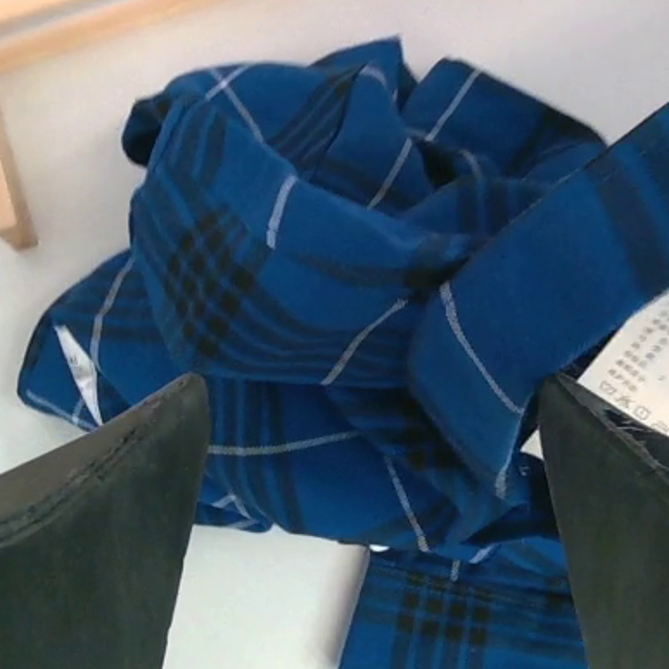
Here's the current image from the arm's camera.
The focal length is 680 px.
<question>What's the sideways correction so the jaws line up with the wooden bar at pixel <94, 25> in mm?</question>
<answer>183 mm left</answer>
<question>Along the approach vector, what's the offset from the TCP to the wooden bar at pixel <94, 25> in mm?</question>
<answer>341 mm</answer>
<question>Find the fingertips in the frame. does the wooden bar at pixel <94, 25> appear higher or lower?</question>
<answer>higher</answer>
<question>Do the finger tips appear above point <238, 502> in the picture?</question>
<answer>yes</answer>
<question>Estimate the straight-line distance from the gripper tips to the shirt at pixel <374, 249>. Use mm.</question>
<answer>56 mm</answer>
